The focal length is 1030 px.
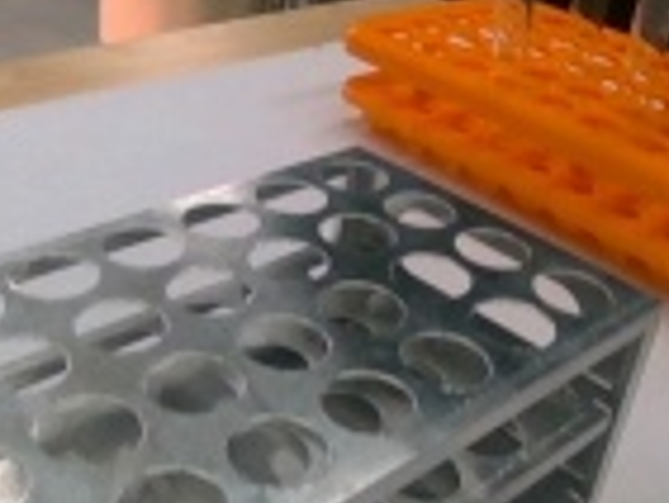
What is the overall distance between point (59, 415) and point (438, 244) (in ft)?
0.35

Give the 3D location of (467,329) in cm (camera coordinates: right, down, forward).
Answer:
(2.8, 1.7, 22.2)

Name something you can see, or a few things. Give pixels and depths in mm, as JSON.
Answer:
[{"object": "orange rack", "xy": [661, 144], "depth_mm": 397}, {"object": "metal rack", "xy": [258, 372], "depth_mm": 199}]

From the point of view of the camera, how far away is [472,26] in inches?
19.60

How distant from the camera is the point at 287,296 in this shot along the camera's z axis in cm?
22.4

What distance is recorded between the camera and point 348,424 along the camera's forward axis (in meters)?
0.19

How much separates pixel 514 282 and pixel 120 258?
3.59 inches

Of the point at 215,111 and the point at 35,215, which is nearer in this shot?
the point at 35,215

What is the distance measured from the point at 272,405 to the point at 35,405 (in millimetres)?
43

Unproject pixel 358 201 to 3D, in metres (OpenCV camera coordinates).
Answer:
(0.006, -0.013, 0.268)

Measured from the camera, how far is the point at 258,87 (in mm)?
524

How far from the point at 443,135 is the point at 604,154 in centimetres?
8.1

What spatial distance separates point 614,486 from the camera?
0.972 feet

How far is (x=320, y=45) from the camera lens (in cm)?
64.6

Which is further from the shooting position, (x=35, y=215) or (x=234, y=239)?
(x=35, y=215)

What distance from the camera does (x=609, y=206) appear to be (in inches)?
16.00

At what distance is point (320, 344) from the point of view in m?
0.21

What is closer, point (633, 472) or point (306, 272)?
point (306, 272)
